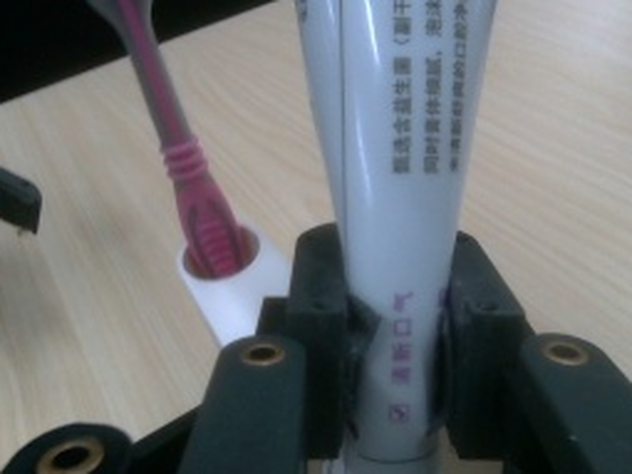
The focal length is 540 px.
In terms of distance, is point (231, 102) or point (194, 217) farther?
point (231, 102)

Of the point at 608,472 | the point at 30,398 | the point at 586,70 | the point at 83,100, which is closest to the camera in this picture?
the point at 608,472

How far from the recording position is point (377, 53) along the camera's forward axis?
77 millimetres

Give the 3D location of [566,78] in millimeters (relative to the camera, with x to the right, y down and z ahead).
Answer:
(164, -104, 346)

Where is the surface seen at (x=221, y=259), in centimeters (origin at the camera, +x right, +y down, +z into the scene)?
(-2.2, 0.5, 12.6)

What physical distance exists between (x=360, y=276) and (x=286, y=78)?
0.337m

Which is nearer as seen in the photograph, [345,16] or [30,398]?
[345,16]

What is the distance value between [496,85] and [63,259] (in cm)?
28.5

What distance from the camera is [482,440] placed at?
80 mm

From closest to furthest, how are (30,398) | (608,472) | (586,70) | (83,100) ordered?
(608,472) < (30,398) < (586,70) < (83,100)

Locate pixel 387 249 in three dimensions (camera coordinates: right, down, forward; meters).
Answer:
(0.011, 0.002, 0.085)

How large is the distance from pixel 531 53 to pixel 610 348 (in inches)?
9.74

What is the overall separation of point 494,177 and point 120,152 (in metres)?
0.238

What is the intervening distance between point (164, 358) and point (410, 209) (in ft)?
0.591

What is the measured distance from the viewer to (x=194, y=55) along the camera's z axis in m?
0.450

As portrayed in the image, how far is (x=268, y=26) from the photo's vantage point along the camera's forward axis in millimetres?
473

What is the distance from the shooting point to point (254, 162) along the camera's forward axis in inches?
12.93

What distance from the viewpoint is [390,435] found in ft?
0.288

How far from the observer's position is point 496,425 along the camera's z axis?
0.257 ft

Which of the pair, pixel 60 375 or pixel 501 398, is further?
pixel 60 375

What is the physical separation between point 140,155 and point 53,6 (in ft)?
0.964

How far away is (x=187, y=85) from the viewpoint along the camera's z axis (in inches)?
16.26

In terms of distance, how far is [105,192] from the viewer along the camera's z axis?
1.079 ft
